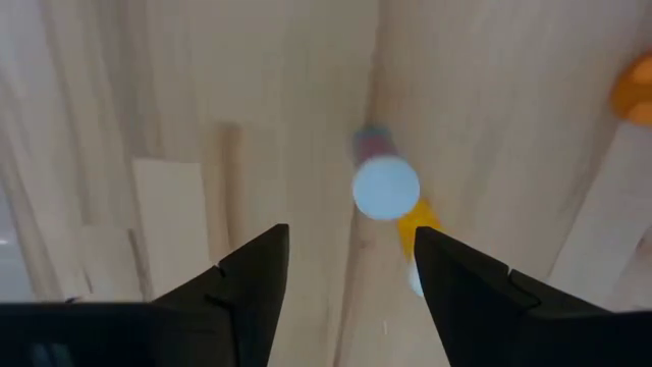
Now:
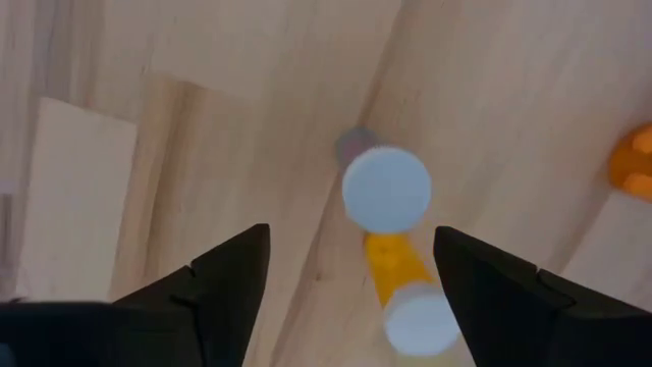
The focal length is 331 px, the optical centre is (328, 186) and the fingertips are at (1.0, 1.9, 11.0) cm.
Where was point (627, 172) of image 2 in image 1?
[632, 103]
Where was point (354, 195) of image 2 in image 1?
[361, 196]
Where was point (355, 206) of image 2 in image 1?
[364, 205]
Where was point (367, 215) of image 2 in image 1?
[373, 208]
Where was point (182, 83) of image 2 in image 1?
[223, 123]
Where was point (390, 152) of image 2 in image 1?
[382, 162]
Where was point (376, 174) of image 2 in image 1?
[374, 181]
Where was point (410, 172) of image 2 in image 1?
[399, 174]
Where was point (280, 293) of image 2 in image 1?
[336, 260]
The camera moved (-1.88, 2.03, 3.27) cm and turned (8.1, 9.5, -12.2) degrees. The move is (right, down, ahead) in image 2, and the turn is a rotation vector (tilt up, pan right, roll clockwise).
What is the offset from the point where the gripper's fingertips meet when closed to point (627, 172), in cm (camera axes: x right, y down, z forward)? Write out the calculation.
Same point in image 1: (632, 103)
Lens distortion: small
Corrected for the turn = (632, 103) rotated by (-8.1, -9.5, 12.2) degrees = (545, 210)
Shift in x = 545 - 627 = -82 px
Pixels from centre = 545 - 328 = 217 px
Depth = (focal length × move right - pixels from centre × move ahead) / shift = (331 × (-1.88) - 217 × 3.27) / (-82) = (-622.28 - 709.59) / (-82) = -1331.87 / (-82) = 16.2 cm
Right of the camera ≈ 14.8 cm
Down from the camera ≈ -0.7 cm
Offset = (right, down, depth) - fingertips = (14.8, -0.7, 16.2) - (1.0, 1.9, 11.0) = (13.8, -2.6, 5.2) cm
Between the fingers? no
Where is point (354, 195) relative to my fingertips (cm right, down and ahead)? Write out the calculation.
Same point in image 1: (361, 196)
Lens distortion: small
Corrected for the turn = (361, 196) rotated by (-8.1, -9.5, 12.2) degrees = (298, 244)
Shift in x = 298 - 354 = -56 px
Pixels from centre = 298 - 328 = -30 px
Depth = (focal length × move right - pixels from centre × move ahead) / shift = (331 × (-1.88) - (-30) × 3.27) / (-56) = (-622.28 - (-98.1)) / (-56) = -524.18 / (-56) = 9.4 cm
Right of the camera = (x - centre x) × depth / focal length = (354 - 328) × 9.4 / 331 = 0.7 cm
Down from the camera = (y - centre y) × depth / focal length = (195 - 186) × 9.4 / 331 = 0.3 cm
Offset = (right, down, depth) - fingertips = (0.7, 0.3, 9.4) - (1.0, 1.9, 11.0) = (-0.3, -1.6, -1.6) cm
Between the fingers? no
